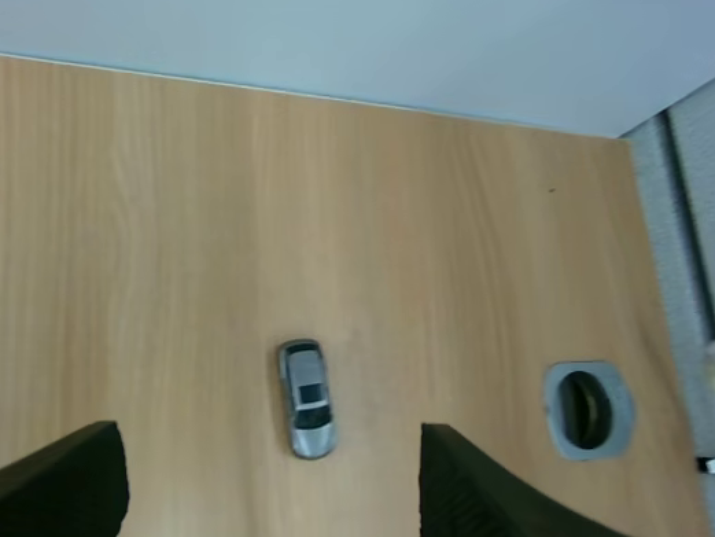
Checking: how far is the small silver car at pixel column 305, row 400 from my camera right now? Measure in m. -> 0.291 metres
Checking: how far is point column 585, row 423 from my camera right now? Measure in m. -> 0.381 metres
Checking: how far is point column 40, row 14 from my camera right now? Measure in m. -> 0.273 metres
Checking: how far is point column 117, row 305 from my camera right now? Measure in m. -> 0.289 metres
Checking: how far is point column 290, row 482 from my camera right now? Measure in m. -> 0.296 metres
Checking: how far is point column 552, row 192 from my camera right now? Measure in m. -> 0.432 metres
